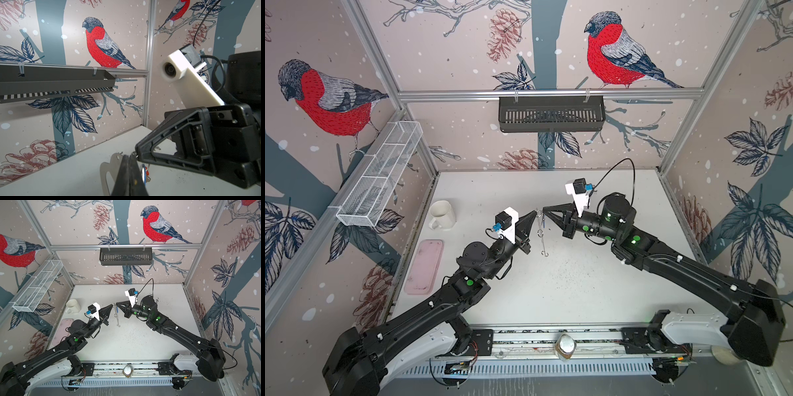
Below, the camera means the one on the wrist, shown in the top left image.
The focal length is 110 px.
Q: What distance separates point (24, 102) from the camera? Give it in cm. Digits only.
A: 45
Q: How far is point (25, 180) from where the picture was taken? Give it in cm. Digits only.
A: 44
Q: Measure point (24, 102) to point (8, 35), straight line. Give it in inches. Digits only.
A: 9
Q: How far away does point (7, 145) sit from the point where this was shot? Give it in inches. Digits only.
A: 17
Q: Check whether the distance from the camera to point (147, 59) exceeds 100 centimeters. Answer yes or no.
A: No
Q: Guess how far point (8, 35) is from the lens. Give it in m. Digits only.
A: 0.39
